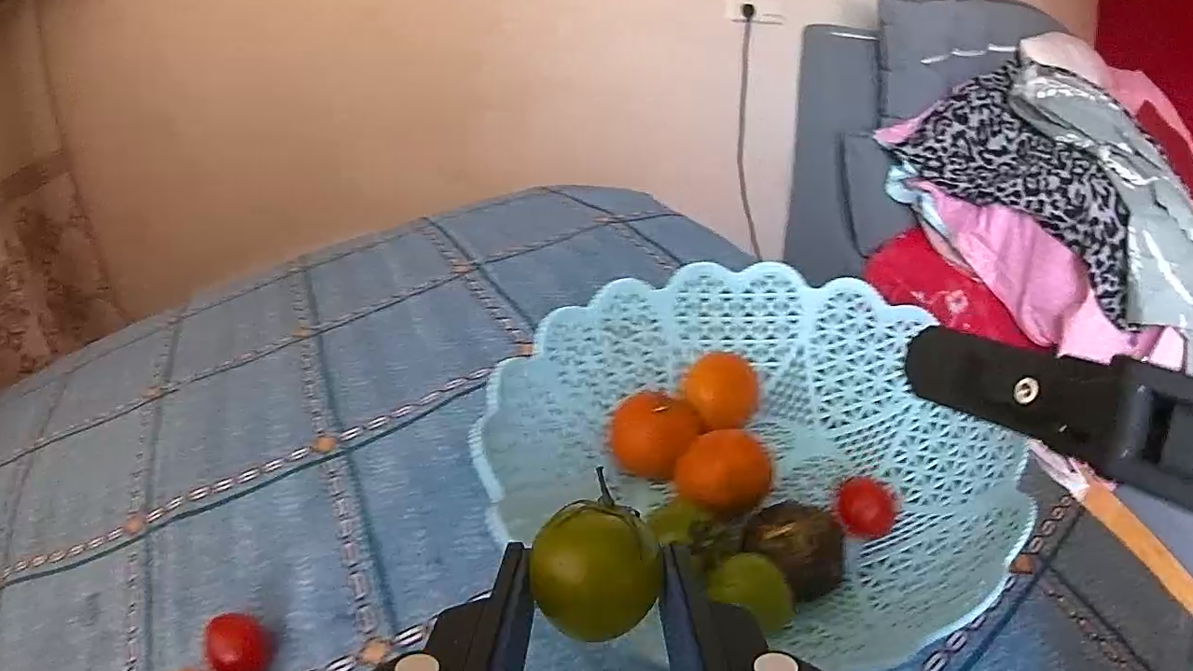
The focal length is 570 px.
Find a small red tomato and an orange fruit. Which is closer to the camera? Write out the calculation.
Small red tomato: at (236, 645), depth ≈ 17.5 cm
Orange fruit: at (723, 472), depth ≈ 20.8 cm
Compare the depths: 17.5 < 20.8
Answer: small red tomato
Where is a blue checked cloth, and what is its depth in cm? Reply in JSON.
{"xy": [262, 447], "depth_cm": 28.0}
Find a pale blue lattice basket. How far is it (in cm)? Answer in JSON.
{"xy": [837, 413], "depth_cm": 26.2}
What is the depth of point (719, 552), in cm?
18.8
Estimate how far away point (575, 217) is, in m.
0.467
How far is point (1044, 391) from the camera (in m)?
0.088
